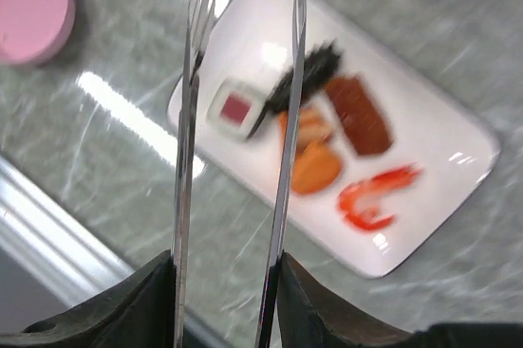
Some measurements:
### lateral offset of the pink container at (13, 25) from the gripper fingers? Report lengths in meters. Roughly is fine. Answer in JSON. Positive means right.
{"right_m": -0.22}

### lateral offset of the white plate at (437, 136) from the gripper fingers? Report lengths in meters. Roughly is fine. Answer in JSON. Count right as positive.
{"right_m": 0.17}

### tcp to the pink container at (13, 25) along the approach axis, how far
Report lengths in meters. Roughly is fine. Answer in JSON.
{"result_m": 0.30}

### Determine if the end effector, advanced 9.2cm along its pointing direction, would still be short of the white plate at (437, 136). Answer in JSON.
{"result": true}

